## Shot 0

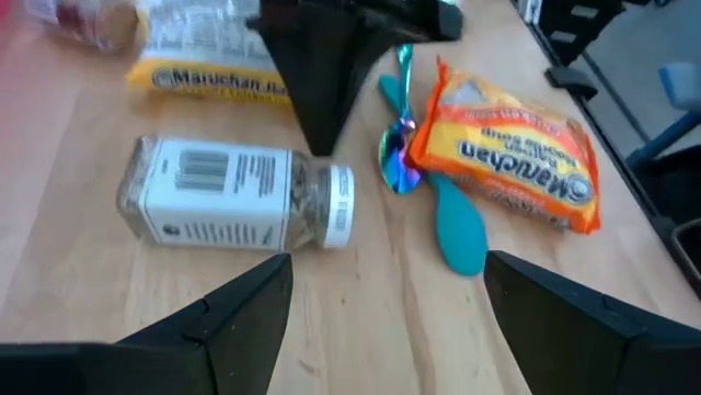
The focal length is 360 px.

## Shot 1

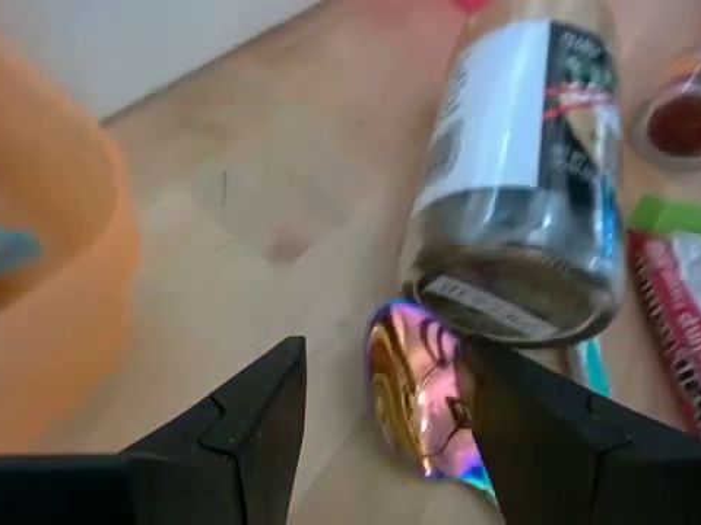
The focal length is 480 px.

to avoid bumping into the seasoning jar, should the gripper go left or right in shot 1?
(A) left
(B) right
A
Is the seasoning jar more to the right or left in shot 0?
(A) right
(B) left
B
